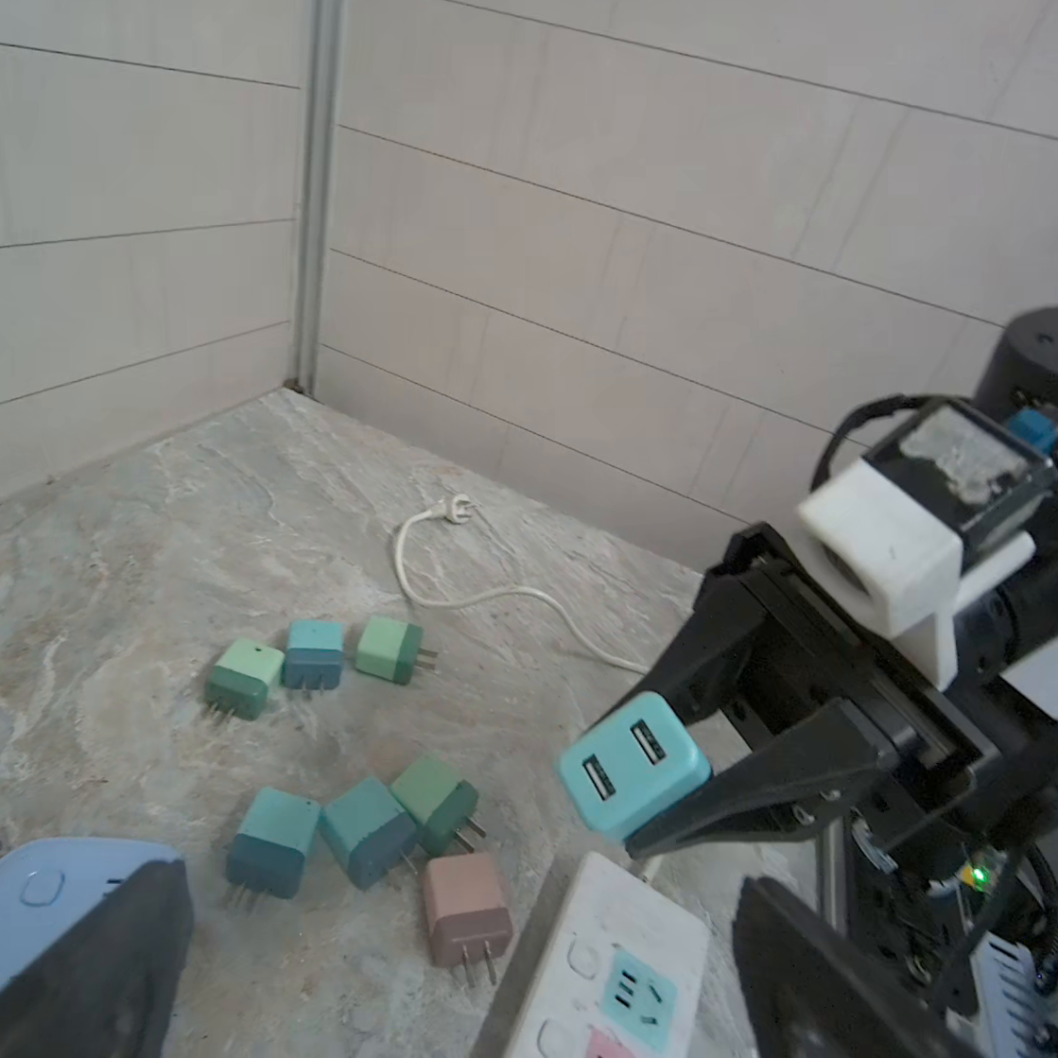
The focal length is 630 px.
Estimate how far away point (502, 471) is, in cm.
86.2
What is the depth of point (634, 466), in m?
0.779
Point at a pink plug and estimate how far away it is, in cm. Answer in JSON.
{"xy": [467, 905], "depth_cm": 35.1}
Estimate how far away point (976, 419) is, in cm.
15.0
